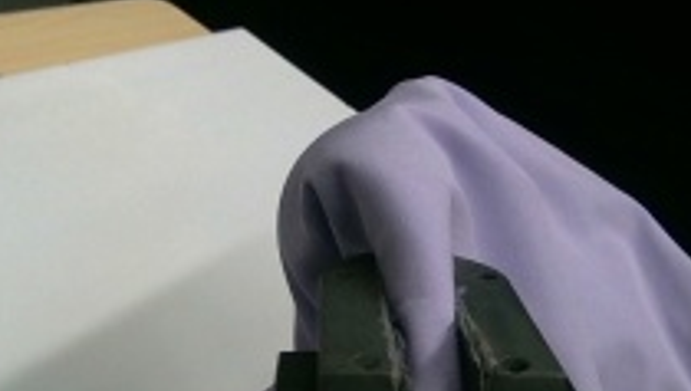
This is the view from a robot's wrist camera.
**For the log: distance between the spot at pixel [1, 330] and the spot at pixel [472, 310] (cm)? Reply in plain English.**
The vector from the spot at pixel [1, 330] to the spot at pixel [472, 310] has a length of 29.7 centimetres.

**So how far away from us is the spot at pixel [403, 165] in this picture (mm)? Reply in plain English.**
The distance from the camera to the spot at pixel [403, 165] is 114 millimetres.

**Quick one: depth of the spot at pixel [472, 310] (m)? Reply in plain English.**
Along the camera's viewing axis, the spot at pixel [472, 310] is 0.092 metres out.

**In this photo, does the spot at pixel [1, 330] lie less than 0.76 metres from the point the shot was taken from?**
yes

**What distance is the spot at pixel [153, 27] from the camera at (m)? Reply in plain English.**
The camera sees the spot at pixel [153, 27] at a depth of 0.657 metres.

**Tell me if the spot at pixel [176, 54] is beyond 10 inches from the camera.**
yes

